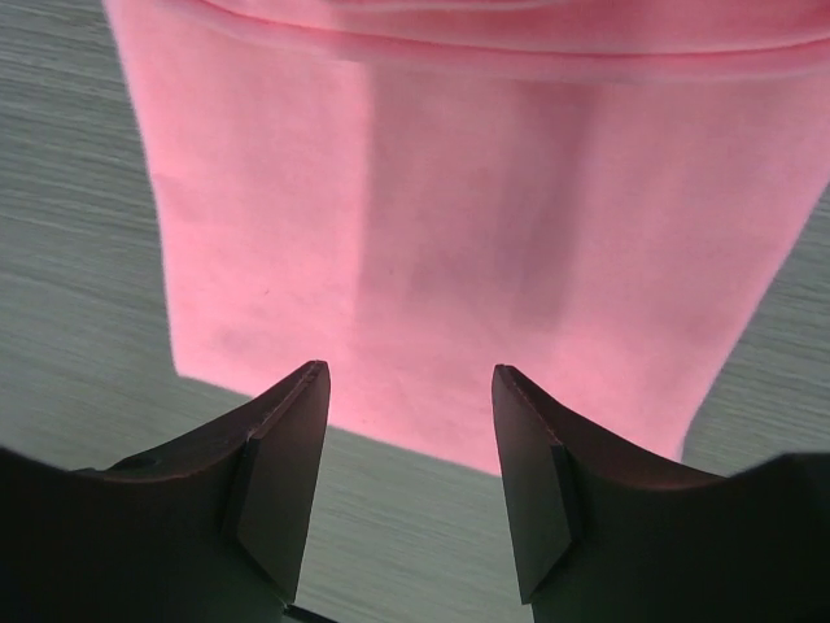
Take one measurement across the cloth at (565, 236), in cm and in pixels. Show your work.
True size ~ 21.0 cm
Endpoints: (162, 236), (796, 236)
Apparent size = 796 - 162 = 634 px
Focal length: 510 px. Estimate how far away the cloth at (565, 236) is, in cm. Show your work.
Depth = focal length * true size / apparent size = 510 * 21.0 / 634 = 16.9 cm
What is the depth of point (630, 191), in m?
0.148
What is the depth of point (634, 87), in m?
0.134
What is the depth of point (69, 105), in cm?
18.6
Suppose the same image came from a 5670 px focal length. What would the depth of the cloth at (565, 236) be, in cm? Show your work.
Depth = focal length * true size / apparent size = 5670 * 21.0 / 634 = 187.8 cm
